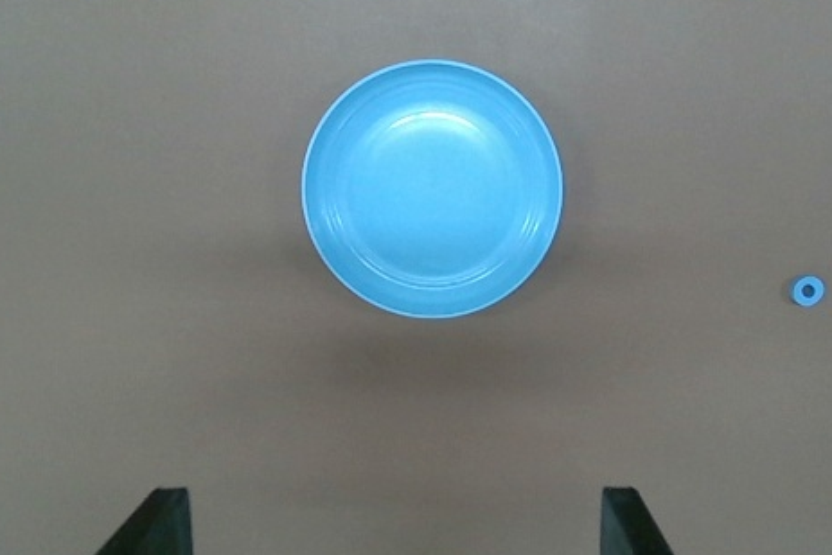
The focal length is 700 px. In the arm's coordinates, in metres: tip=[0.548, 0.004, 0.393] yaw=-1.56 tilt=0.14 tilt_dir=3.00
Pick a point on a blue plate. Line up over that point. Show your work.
Blue plate: at (430, 178)
Where the gripper would land: (439, 209)
Offset right in the picture ≈ -0.006 m
Offset up in the picture ≈ 0.024 m
Picture right, in the arm's axes = (cos(yaw), sin(yaw)) = (cos(-1.56), sin(-1.56)) = (0.011, -1.000)
Picture up, in the arm's axes = (-sin(yaw), cos(yaw)) = (1.000, 0.011)
Move = offset right · picture right + offset up · picture up = -0.006 · (0.011, -1.000) + 0.024 · (1.000, 0.011) = (0.024, 0.006) m
Goal = tip + move = (0.548, 0.004) + (0.024, 0.006) = (0.572, 0.010) m
Length of the move = √(0.024² + 0.006²) = 0.025 m
Lined up already (within 0.02 m)? 0.025 ≥ 0.02, so no
